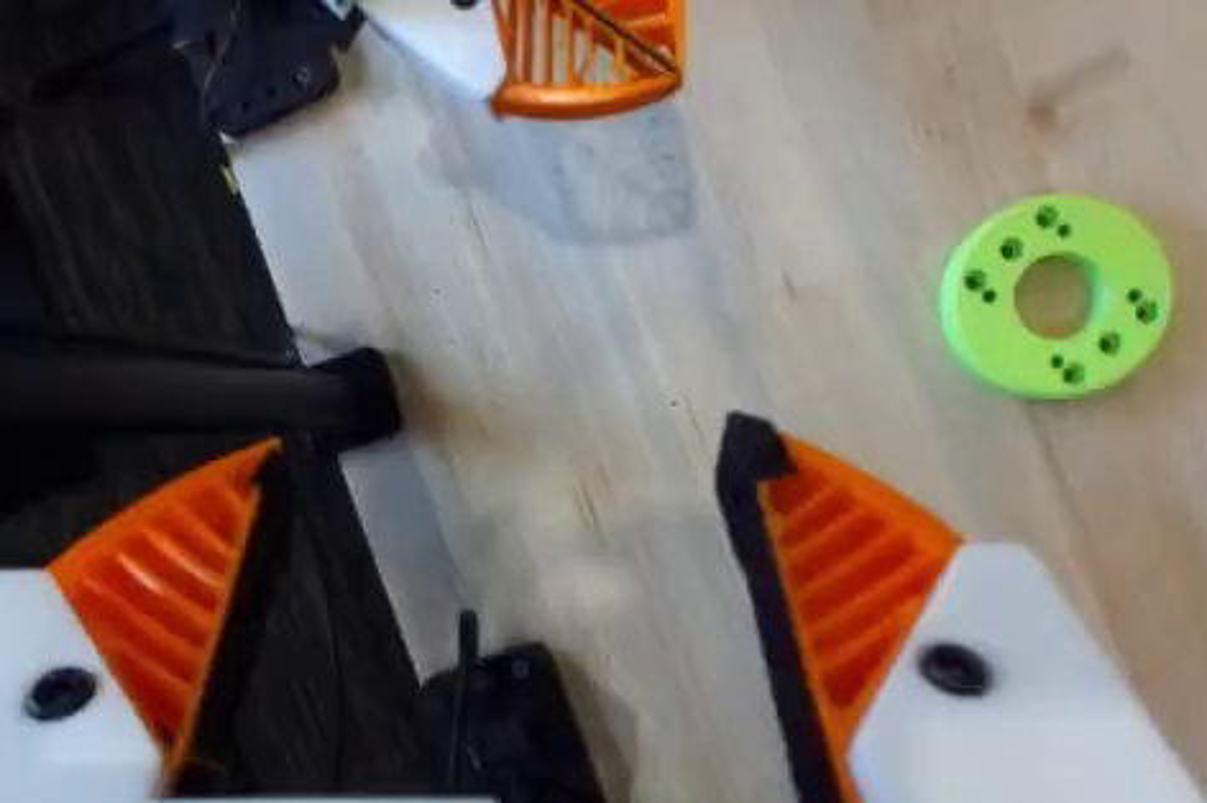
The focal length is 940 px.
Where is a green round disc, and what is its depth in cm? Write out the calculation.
Pixel: (1057, 295)
Opposite edges: (1056, 195), (1056, 397)
Size in the image = 397 − 195 = 202 px
Physical size ≈ 8.6 cm
Depth = focal length × physical size / size in the image = 940 × 8.6 / 202 = 40.0 cm
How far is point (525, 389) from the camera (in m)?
0.462
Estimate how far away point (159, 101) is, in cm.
144.2
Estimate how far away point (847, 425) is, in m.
0.433
